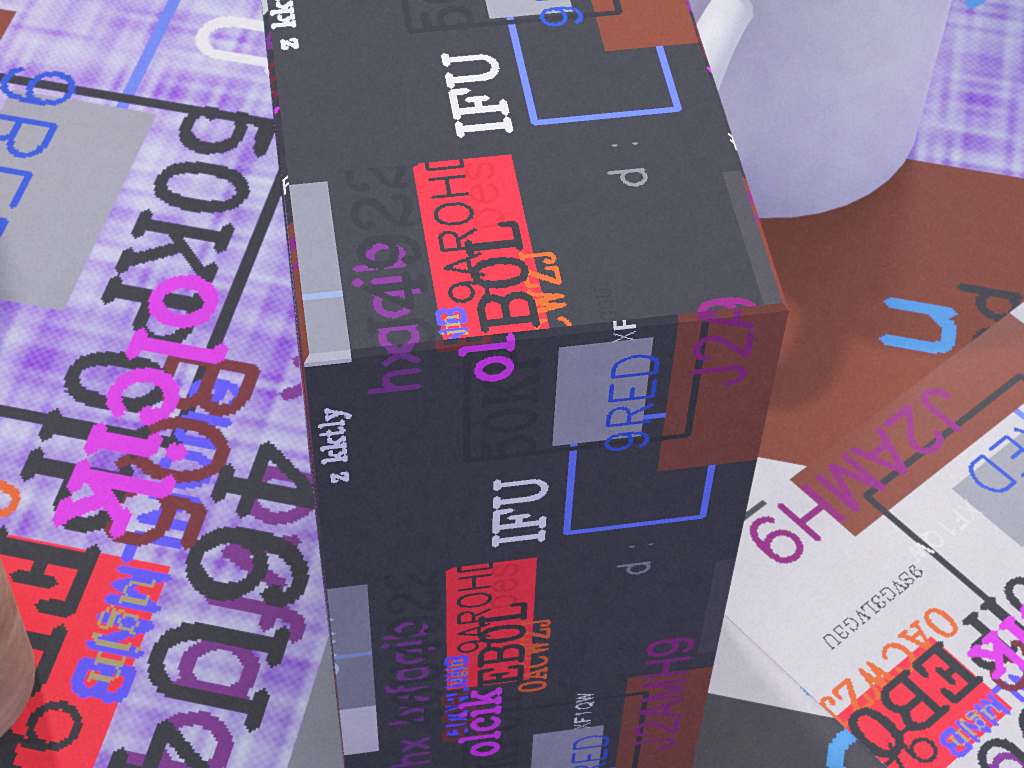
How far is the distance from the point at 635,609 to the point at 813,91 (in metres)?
0.176

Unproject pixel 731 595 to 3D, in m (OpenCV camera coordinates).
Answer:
(0.047, 0.045, 0.408)

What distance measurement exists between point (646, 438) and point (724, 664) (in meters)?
0.137

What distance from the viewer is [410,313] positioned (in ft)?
0.827

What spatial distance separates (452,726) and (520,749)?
17 millimetres

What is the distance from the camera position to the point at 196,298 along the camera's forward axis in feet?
1.497

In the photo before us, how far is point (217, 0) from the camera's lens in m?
0.522

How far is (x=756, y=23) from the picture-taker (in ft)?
1.405

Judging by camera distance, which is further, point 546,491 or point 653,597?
point 653,597

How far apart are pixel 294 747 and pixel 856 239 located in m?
0.191

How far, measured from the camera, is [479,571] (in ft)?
0.965

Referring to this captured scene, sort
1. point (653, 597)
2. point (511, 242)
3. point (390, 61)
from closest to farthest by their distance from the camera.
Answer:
1. point (511, 242)
2. point (390, 61)
3. point (653, 597)

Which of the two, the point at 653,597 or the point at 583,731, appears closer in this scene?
the point at 653,597

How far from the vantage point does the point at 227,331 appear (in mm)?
450

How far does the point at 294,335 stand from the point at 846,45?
144mm

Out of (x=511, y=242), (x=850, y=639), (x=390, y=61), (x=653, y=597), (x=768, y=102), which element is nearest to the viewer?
(x=511, y=242)

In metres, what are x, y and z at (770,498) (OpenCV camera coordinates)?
(0.058, 0.025, 0.424)

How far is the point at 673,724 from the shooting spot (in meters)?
0.345

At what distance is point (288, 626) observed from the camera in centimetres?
40.1

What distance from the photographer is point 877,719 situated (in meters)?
0.390

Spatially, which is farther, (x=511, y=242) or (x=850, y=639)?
(x=850, y=639)

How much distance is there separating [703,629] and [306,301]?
10.3 cm

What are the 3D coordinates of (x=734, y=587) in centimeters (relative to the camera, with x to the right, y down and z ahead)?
(4.8, 4.4, 40.9)
